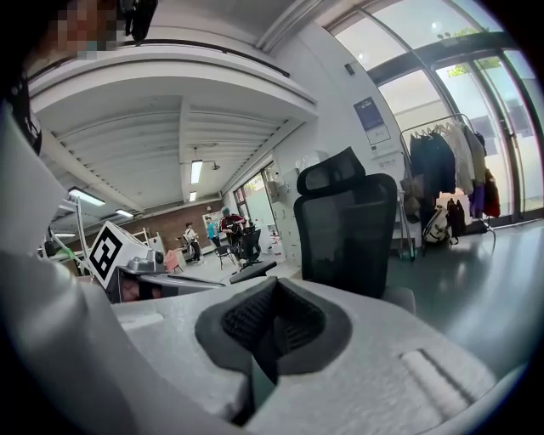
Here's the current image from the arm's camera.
[request] Depth estimate for point (286,100), please.
[reply] About 1.45 meters.
[request] Depth estimate for point (344,200), please.
[reply] About 0.53 meters.
[request] Depth estimate for point (187,211), please.
[reply] About 4.67 meters.
[request] Depth estimate for point (373,259), please.
[reply] About 0.41 meters.
[request] Depth estimate for point (292,243), please.
[reply] About 2.51 meters.
